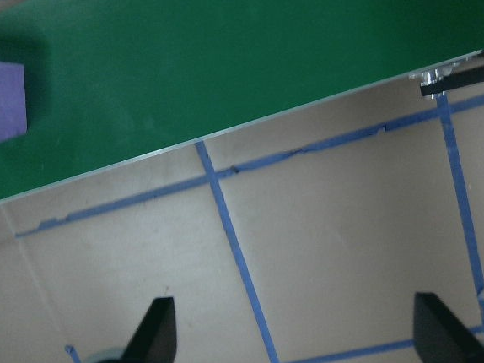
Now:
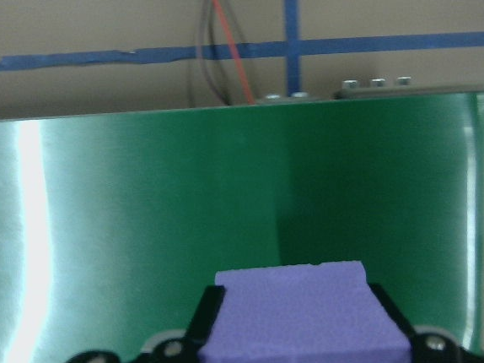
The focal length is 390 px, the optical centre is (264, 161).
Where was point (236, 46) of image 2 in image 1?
out of view
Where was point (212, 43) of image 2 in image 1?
out of view
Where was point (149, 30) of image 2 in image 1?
out of view
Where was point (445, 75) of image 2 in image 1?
out of view
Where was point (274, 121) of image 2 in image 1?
out of view
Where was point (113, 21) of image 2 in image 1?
out of view
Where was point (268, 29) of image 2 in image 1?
out of view
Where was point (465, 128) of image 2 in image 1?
out of view
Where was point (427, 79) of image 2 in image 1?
out of view
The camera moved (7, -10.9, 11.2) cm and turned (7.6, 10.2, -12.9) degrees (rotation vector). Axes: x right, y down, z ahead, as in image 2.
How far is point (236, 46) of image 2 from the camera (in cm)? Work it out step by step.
Same point in image 1: out of view, so can't triangulate
Estimated depth: about 26.5 cm
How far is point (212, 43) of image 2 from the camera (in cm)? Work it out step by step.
Same point in image 1: out of view, so can't triangulate
Estimated depth: about 26.4 cm
